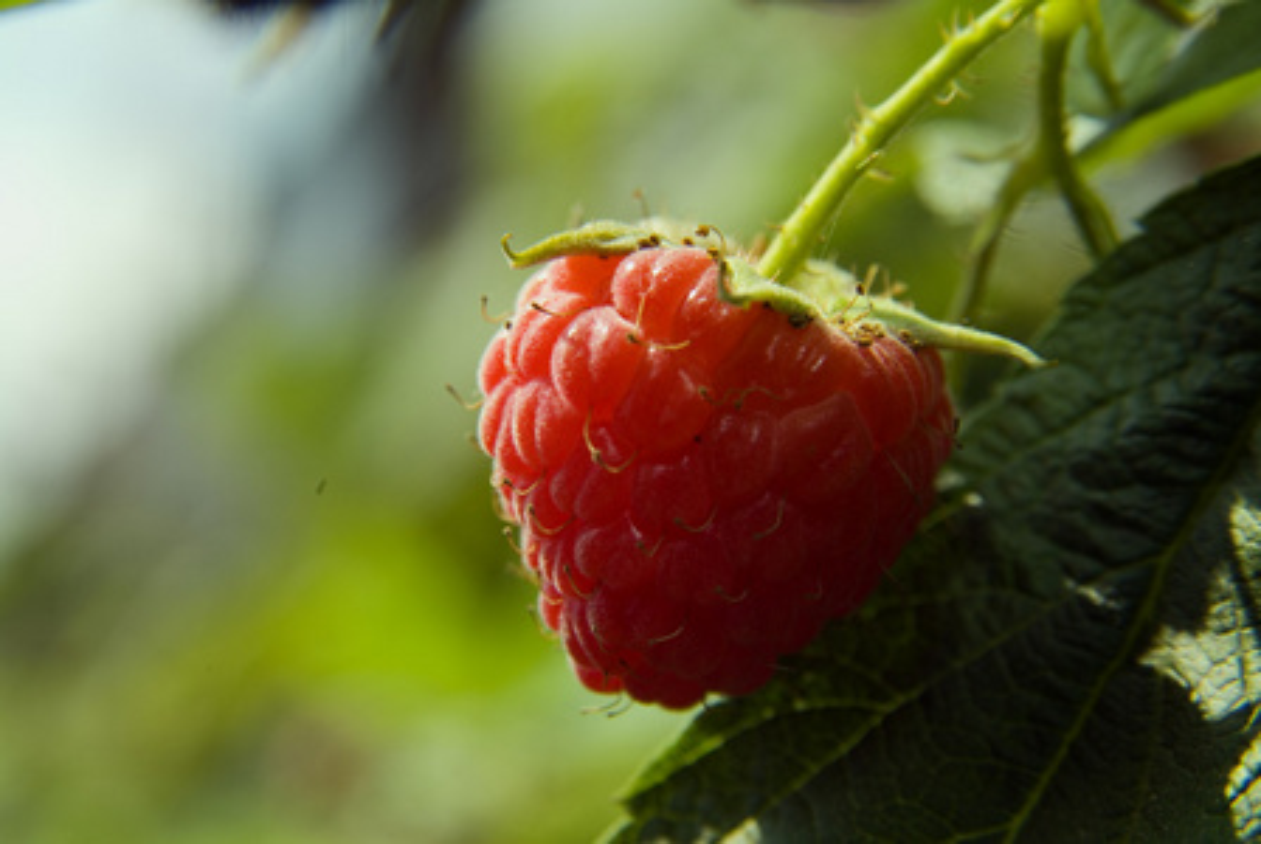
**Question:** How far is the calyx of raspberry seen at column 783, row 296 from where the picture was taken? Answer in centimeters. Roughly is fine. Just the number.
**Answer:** 8

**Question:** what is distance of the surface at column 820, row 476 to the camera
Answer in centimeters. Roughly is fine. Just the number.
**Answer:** 8

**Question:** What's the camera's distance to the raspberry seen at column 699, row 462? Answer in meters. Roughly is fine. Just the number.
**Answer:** 0.08

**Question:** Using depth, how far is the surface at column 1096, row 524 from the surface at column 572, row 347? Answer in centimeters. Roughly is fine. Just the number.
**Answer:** 2

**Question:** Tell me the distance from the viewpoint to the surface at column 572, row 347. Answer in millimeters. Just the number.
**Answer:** 81

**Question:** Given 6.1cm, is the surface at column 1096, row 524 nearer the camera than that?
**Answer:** No.

